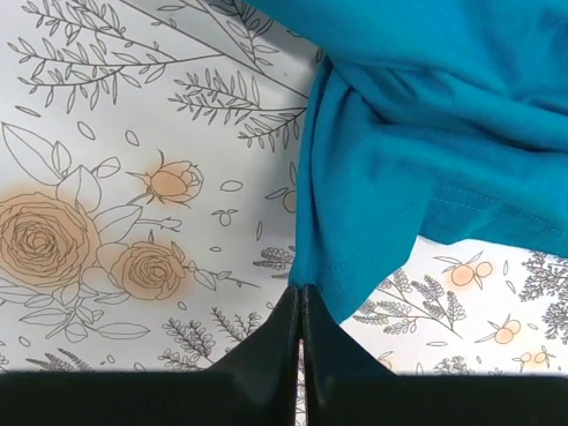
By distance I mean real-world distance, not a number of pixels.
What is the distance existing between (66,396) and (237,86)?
14.5 centimetres

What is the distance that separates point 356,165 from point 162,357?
119 mm

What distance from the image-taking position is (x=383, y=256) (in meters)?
0.184

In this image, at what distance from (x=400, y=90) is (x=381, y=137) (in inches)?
0.70

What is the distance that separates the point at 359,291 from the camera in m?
0.185

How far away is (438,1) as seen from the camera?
0.151 meters

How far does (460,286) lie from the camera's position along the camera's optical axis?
0.686 ft

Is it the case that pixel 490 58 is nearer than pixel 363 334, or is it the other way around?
pixel 490 58

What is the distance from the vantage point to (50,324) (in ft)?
0.614

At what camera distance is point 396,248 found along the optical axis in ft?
0.607

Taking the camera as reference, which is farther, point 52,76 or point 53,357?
point 53,357

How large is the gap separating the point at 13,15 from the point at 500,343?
247 mm

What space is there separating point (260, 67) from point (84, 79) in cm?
6.0

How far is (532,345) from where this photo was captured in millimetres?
228

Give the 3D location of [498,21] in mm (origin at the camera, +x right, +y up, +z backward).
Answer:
(76, 68, -161)

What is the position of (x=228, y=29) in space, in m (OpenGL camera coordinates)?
(-0.019, 0.063, -0.159)

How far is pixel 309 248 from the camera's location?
173 millimetres

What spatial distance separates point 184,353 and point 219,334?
0.018 metres

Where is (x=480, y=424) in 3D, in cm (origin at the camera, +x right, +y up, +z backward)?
(1.4, -1.5, -3.0)

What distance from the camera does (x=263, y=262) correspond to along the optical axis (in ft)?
0.626

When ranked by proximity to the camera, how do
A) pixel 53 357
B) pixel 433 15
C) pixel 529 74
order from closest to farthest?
pixel 433 15 → pixel 529 74 → pixel 53 357

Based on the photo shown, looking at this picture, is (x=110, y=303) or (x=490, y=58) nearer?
(x=490, y=58)

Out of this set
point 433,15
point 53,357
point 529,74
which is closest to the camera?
point 433,15
